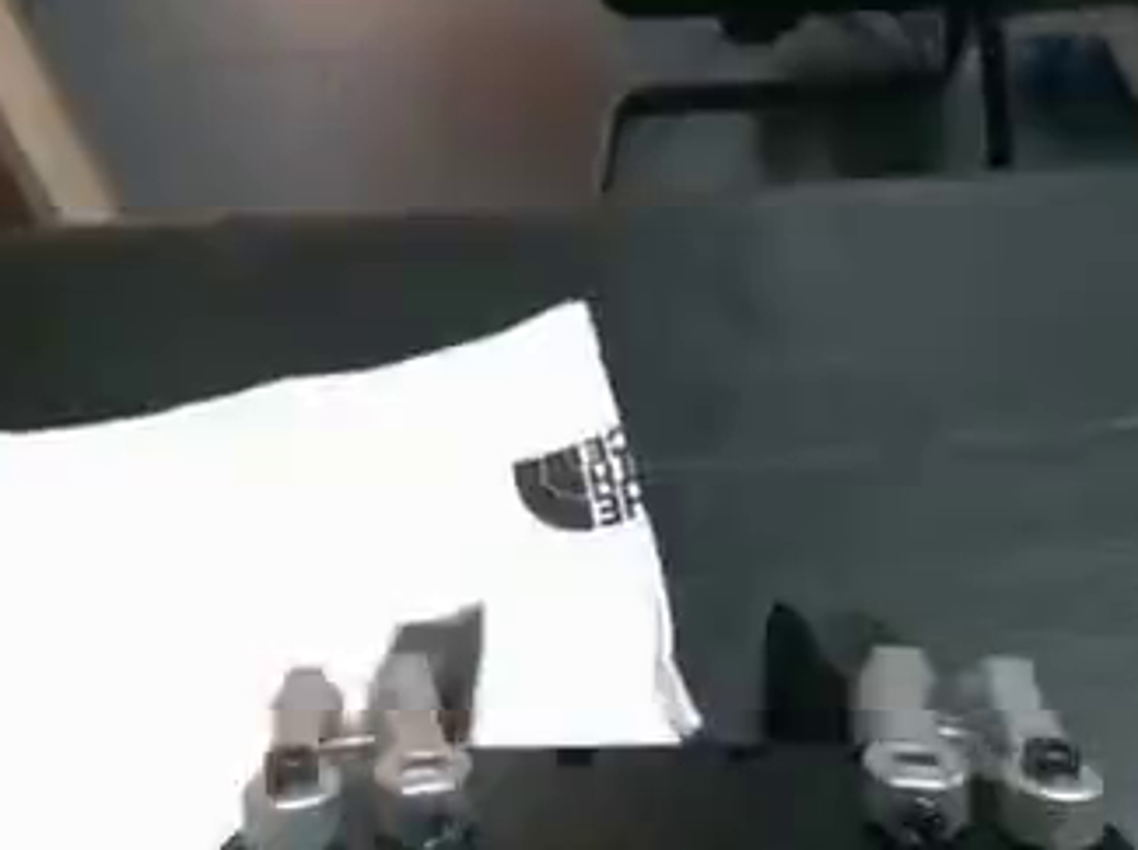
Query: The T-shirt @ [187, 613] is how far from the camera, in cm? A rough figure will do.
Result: approx. 25cm
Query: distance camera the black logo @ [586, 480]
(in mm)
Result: approx. 258mm
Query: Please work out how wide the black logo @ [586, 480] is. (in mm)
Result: approx. 25mm
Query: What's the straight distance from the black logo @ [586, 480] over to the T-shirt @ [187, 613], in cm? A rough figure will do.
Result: approx. 9cm
